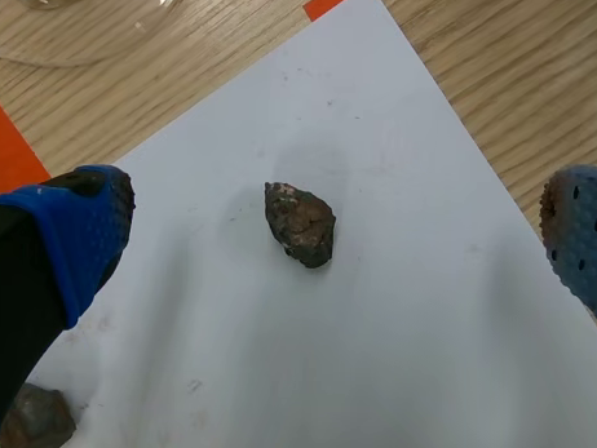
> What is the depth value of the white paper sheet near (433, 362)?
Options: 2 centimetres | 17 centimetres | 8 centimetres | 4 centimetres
17 centimetres
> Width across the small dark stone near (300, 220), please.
2 centimetres
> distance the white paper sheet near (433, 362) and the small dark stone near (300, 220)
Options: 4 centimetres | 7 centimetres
7 centimetres
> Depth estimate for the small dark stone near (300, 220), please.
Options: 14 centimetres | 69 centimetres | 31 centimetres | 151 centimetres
14 centimetres
